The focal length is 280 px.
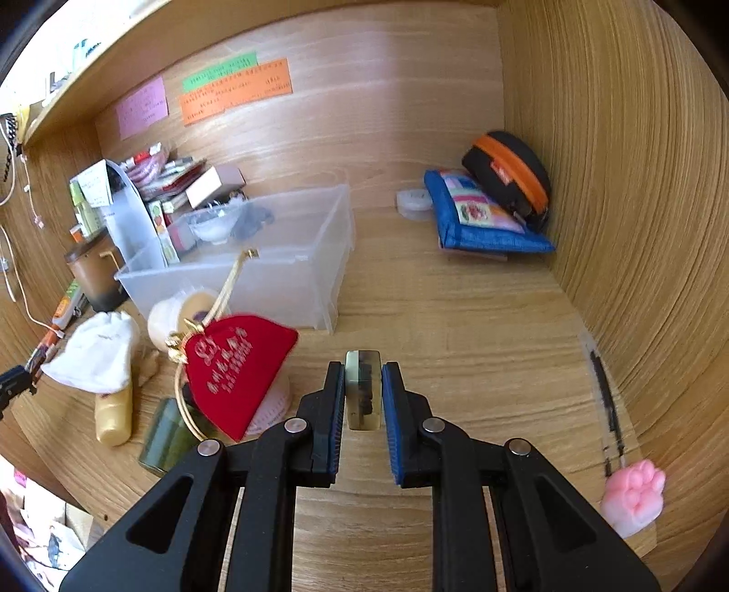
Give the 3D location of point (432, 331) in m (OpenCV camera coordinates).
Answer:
(0.060, 0.024, 0.226)

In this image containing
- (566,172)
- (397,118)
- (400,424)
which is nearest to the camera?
(400,424)

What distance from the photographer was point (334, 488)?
137 millimetres

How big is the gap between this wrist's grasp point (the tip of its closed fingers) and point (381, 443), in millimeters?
59

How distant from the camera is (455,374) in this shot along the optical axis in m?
0.19

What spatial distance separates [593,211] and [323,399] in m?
0.26

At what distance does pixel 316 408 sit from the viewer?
0.278ft

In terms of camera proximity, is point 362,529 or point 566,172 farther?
point 566,172

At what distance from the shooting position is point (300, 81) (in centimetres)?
31.7

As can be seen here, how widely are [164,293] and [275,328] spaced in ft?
0.57

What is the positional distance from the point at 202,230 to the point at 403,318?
0.33 meters

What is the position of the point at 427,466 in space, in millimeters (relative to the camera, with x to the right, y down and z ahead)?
(18, 43, 63)

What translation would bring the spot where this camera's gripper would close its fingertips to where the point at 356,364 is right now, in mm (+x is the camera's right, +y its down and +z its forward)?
(-3, -11, -16)

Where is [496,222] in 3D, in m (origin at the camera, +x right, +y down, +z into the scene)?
(0.140, -0.082, 0.255)

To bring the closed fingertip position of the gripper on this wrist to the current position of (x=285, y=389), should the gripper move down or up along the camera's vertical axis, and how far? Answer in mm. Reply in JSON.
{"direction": "down", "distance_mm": 22}

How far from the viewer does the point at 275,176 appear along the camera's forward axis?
0.42 m

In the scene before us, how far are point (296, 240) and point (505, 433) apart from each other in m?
0.32

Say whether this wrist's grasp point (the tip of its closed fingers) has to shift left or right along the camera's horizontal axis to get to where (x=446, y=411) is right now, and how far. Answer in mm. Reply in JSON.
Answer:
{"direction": "right", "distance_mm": 56}

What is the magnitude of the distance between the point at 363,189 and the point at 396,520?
0.43 m

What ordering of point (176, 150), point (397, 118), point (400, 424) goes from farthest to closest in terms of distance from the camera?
point (176, 150) → point (397, 118) → point (400, 424)

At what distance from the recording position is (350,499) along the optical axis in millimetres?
131

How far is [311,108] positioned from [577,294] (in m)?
0.42

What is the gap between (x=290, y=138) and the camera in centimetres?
37.9

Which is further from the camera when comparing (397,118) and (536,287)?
(397,118)

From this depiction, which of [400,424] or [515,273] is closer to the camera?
[400,424]

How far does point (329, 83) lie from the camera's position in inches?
12.53

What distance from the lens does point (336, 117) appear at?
355mm
